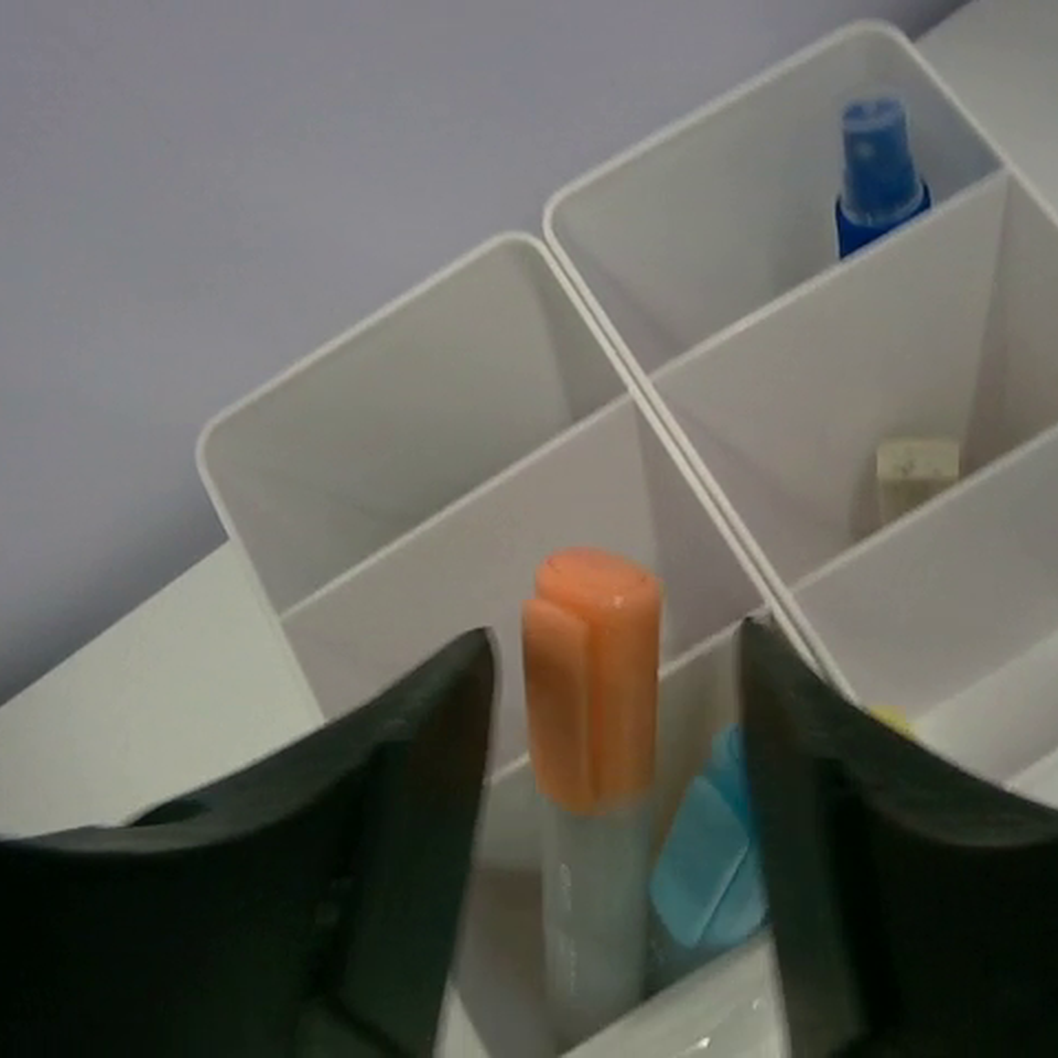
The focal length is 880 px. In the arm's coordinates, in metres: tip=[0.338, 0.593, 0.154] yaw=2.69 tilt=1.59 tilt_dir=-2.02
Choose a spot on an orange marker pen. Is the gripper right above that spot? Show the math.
Orange marker pen: at (594, 607)
Going straight down, the gripper lands at: (615, 648)
Gap right in the picture ~ 0.002 m
Gap up in the picture ~ -0.002 m
Picture right, in the arm's axes = (cos(yaw), sin(yaw)) = (cos(2.69), sin(2.69)) = (-0.900, 0.436)
Picture up, in the arm's axes = (-sin(yaw), cos(yaw)) = (-0.436, -0.900)
Move = gap right * picture right + gap up * picture up = 0.002 * (-0.900, 0.436) + (-0.002) * (-0.436, -0.900) = (-0.001, 0.003) m
New position = tip + move = (0.338, 0.593) + (-0.001, 0.003) = (0.337, 0.596) m
Length of the move = sqrt((-0.001)**2 + 0.003**2) = 0.003 m
Lined up (within 0.02 m)? 0.003 < 0.02, so yes
